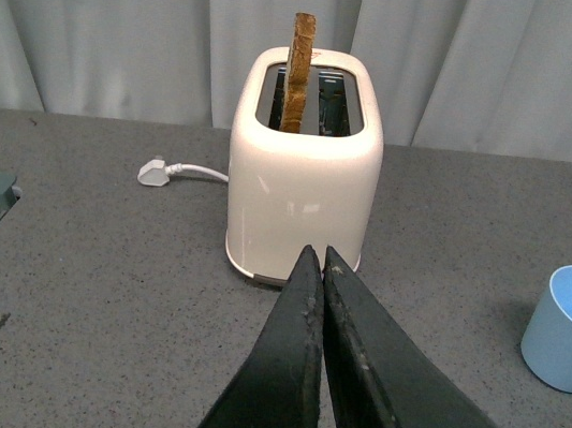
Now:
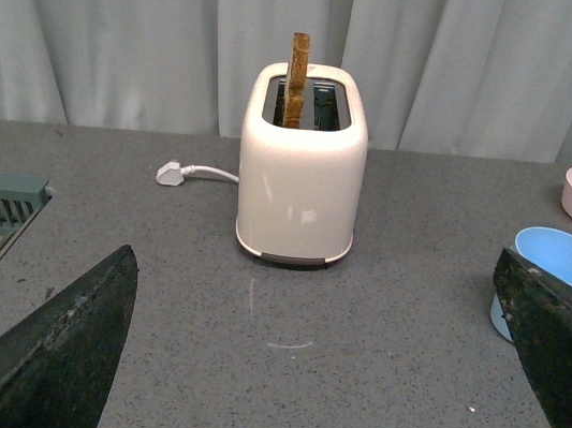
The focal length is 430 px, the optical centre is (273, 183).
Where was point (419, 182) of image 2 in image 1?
[435, 185]
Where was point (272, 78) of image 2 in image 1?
[269, 67]
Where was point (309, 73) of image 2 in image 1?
[314, 60]
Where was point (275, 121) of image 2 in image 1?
[272, 119]
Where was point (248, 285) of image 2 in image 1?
[238, 312]
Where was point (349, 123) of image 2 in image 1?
[361, 126]
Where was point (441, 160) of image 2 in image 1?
[460, 158]
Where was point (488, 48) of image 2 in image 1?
[522, 33]
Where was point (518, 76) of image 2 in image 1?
[554, 65]
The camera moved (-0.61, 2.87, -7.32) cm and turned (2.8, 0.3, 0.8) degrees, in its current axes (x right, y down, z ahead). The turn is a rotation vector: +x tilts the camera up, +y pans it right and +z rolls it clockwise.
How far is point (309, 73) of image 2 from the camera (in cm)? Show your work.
In image 1: (314, 60)
Lens distortion: small
Corrected for the turn = (314, 60) rotated by (-2.8, -0.3, -0.8) degrees = (310, 82)
Shift in y = 82 - 73 = 9 px, too small to triangulate
Estimated depth: about 53.4 cm
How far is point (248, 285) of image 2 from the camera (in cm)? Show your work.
In image 1: (238, 312)
Lens distortion: small
Corrected for the turn = (238, 312) rotated by (-2.8, -0.3, -0.8) degrees = (237, 336)
Shift in y = 336 - 285 = 51 px
Pixels from centre = 336 - 183 = 153 px
Depth = (focal length * move down - pixels from centre * move ahead) / shift = (430 * 2.87 - 153 * (-7.32)) / 51 = (1234.1 - (-1119.96)) / 51 = 2354.06 / 51 = 46.2 cm
